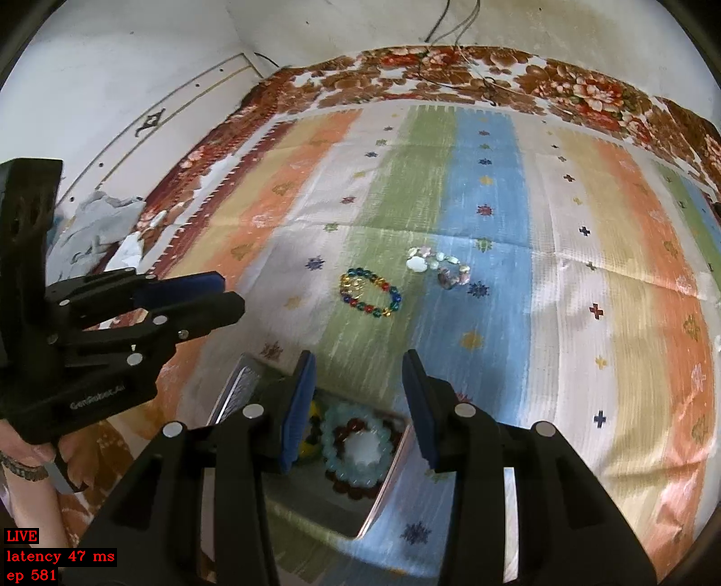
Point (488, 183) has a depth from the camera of 13.3 inches.
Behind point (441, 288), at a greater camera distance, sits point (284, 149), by 10.0 inches.
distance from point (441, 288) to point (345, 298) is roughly 3.9 inches
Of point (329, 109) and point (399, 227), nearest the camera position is point (399, 227).
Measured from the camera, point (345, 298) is 11.6 inches away.
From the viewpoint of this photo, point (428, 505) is 6.5 inches away.
